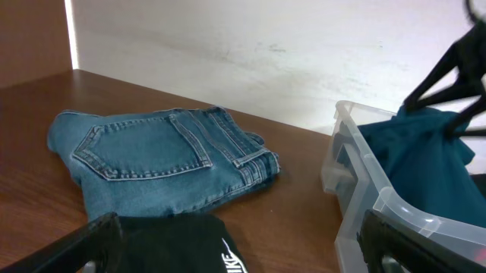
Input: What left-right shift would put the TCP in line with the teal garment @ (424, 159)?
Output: right by 214 mm
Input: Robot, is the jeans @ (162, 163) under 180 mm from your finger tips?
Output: no
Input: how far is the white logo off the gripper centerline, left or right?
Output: left by 11 mm
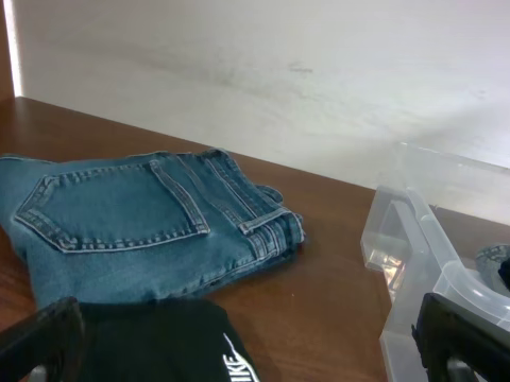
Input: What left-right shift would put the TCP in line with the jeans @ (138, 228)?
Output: left by 104 mm
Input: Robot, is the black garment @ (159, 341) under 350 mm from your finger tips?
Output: yes
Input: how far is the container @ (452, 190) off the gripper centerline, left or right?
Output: right by 261 mm
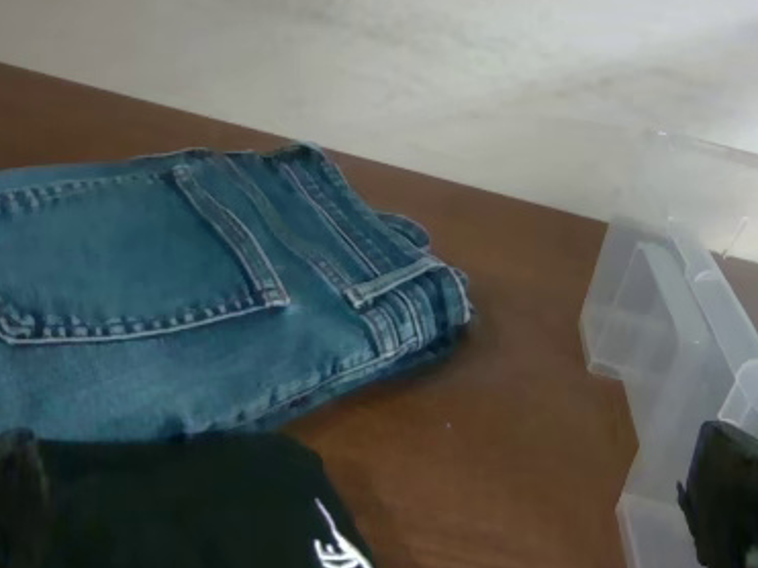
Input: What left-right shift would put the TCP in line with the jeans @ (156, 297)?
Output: left by 102 mm
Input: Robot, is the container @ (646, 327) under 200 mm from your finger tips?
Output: no
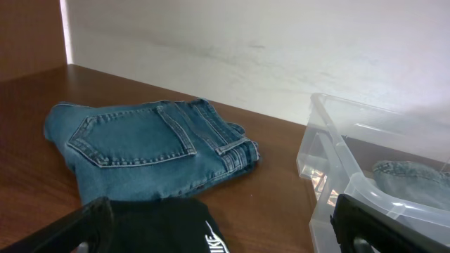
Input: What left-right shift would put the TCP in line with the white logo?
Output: left by 11 mm
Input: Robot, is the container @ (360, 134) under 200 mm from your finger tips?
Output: no
